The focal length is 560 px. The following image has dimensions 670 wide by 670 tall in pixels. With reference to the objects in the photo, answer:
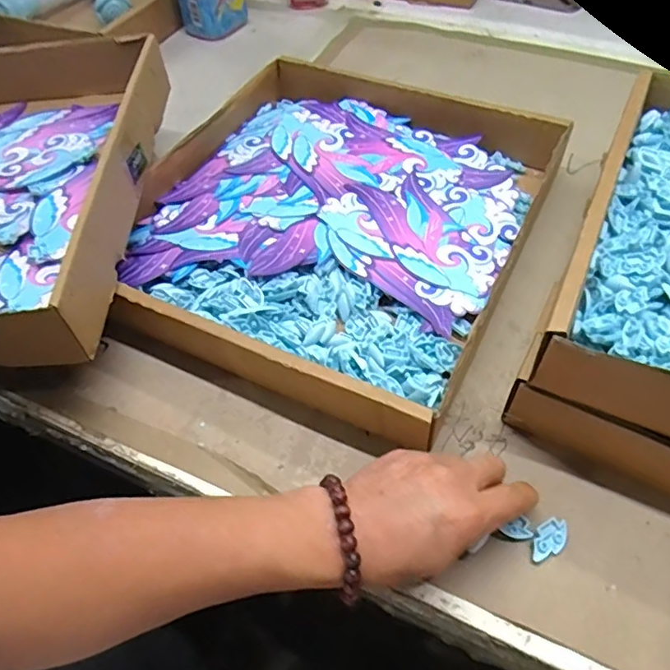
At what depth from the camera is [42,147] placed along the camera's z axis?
0.553m

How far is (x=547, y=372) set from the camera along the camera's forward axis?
35.7 centimetres

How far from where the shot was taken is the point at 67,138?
1.827 feet

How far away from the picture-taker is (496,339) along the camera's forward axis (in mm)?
469

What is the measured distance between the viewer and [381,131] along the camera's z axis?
0.599 m

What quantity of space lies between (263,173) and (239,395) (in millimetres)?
240

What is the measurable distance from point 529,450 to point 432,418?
0.100 meters

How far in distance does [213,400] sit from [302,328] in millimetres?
92

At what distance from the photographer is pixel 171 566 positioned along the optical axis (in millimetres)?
284

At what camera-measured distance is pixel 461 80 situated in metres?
0.735

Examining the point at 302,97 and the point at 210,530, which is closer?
the point at 210,530

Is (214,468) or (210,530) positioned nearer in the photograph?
(210,530)

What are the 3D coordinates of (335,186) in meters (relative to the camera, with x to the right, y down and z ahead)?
(0.000, -0.144, 0.544)

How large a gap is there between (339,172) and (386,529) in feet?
1.203

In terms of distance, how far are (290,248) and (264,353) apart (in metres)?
0.138

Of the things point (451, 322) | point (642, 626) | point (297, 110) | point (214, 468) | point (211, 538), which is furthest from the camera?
point (297, 110)

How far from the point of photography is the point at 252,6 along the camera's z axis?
2.827 feet

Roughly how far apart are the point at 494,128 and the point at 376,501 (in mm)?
428

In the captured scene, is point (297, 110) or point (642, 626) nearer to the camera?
point (642, 626)

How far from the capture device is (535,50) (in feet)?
2.509

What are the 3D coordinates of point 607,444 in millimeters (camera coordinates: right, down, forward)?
(180, 72, 372)

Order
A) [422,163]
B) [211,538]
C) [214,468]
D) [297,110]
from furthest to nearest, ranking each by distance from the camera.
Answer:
[297,110], [422,163], [214,468], [211,538]

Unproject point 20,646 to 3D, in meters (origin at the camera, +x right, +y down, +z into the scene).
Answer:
(-0.151, 0.149, 0.268)
